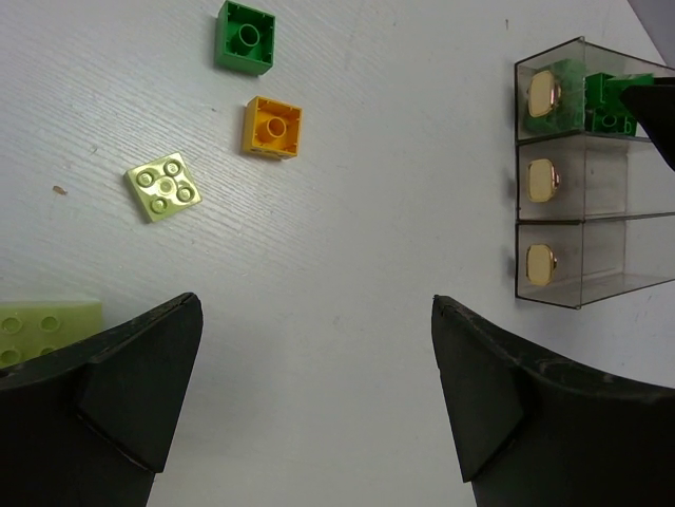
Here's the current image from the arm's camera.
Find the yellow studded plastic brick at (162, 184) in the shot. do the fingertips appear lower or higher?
Lower

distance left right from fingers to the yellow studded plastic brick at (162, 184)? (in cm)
9.0 to the left

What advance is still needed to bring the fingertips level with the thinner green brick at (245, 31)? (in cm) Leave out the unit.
18.7

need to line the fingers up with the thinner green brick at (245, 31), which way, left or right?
left

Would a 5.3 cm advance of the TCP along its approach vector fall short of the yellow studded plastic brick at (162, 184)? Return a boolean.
True

